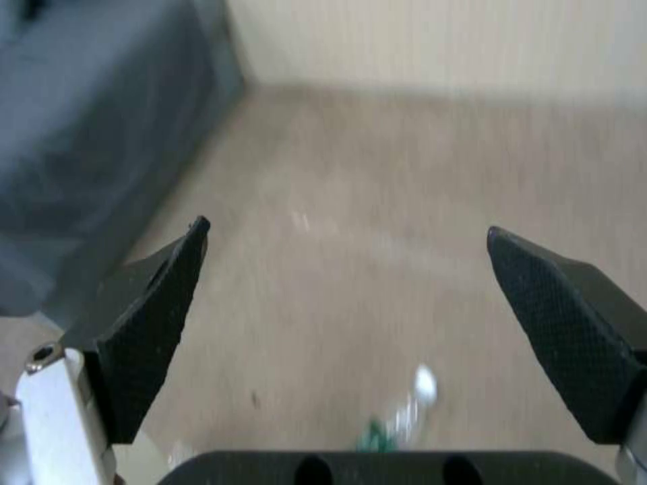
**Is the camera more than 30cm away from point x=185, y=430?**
yep

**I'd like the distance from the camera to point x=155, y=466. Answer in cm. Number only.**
52.3

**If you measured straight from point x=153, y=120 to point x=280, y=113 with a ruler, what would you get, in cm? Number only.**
34.7

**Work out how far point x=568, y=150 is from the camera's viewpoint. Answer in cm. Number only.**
67.6

